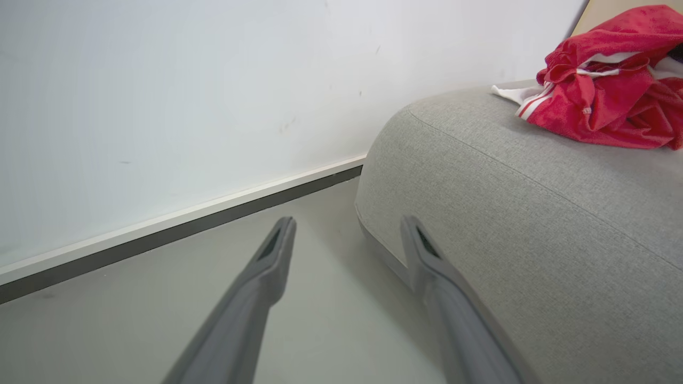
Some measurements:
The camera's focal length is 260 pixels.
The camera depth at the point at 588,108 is 11.1in.
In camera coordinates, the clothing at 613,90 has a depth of 11.2in.
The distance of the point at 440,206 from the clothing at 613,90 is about 9.3in.
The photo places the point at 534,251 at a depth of 10.8in.
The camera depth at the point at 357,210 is 19.9in.
